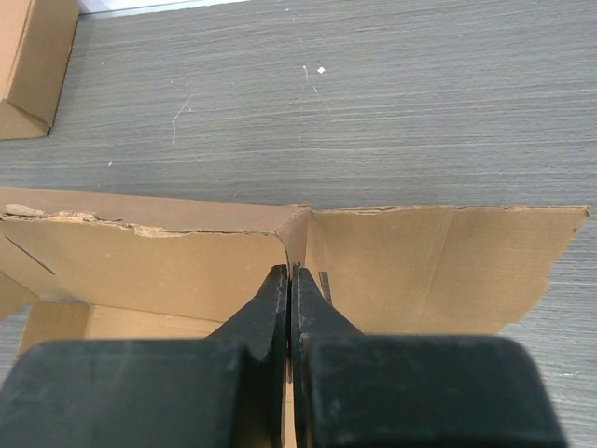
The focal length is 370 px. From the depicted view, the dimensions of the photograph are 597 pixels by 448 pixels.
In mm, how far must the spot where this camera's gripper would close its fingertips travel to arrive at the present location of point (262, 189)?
233

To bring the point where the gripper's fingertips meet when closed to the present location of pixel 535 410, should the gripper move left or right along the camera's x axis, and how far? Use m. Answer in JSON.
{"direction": "right", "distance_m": 0.022}

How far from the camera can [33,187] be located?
0.435 m

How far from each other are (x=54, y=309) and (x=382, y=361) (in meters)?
0.416

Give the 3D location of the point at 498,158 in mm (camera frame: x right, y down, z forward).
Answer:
(189, -64, 334)

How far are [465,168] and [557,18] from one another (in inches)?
7.16

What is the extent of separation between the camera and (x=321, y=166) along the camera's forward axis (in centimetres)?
36.6

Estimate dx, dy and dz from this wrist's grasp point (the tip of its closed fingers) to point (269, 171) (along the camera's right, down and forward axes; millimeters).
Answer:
(-23, -76, 227)

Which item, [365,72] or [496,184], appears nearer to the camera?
[496,184]

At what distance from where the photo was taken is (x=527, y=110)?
1.114 feet

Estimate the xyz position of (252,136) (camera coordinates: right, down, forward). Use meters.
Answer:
(-0.044, -0.098, 0.391)

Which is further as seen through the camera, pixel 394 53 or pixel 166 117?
pixel 166 117

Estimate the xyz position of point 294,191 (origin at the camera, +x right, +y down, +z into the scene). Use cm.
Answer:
(0.1, -3.6, 36.5)

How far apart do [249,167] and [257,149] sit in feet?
0.070

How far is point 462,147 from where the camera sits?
0.343m

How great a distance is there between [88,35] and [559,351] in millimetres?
630

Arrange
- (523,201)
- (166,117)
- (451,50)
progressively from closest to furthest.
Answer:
(523,201) < (451,50) < (166,117)

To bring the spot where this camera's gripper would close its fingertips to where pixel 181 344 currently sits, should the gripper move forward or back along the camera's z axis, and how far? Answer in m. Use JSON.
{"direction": "back", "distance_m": 0.115}

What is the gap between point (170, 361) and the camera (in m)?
0.033

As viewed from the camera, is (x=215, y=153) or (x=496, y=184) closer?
(x=496, y=184)

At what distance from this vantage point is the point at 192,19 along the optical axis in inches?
17.77

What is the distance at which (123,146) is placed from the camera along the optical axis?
42.3cm

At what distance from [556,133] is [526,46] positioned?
9.7 cm

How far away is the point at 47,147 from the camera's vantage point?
0.447 meters

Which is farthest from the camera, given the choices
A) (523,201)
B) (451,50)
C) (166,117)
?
(166,117)

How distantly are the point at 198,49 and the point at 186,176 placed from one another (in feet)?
0.542

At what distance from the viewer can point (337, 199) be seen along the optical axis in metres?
0.355
